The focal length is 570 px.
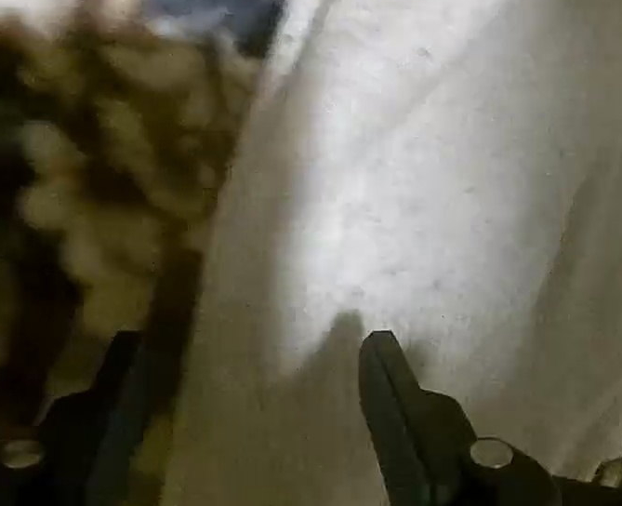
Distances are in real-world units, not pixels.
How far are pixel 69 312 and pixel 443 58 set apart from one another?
13.9 cm

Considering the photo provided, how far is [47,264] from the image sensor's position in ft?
0.455

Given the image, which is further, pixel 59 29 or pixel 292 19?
pixel 292 19

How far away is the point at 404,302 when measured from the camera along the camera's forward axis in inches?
7.05

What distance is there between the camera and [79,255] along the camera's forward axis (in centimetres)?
14.3

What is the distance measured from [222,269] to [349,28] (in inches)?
3.20

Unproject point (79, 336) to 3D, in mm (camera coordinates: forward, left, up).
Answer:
(146, 63, -24)

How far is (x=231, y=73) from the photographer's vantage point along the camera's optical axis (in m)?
0.158

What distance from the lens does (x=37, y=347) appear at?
0.140m

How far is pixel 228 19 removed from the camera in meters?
0.154

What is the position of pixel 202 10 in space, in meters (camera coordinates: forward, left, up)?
(0.150, 0.030, 0.069)

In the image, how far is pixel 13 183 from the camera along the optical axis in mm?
131

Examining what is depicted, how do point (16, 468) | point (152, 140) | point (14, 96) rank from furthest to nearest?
point (152, 140) → point (14, 96) → point (16, 468)

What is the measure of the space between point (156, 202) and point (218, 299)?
3.4 cm

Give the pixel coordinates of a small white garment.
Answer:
(481, 122)

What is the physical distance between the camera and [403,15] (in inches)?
6.60

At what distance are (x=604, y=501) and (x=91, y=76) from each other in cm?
14.9

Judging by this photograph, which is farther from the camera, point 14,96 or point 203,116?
point 203,116
